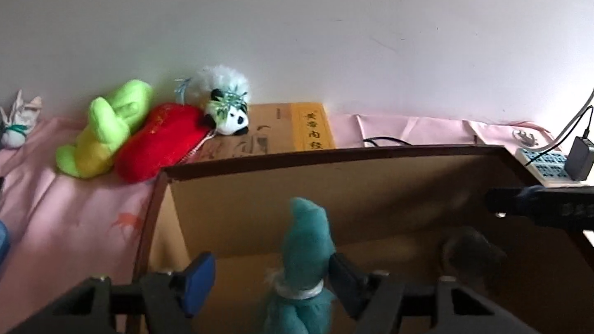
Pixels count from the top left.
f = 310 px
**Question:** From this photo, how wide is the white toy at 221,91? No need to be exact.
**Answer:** ~104 mm.

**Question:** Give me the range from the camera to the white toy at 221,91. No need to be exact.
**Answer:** ~424 mm.

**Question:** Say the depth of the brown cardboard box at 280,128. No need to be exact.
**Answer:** ~454 mm.

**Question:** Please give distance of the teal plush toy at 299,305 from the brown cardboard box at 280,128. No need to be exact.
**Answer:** ~344 mm.

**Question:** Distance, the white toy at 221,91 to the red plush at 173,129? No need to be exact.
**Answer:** ~92 mm.

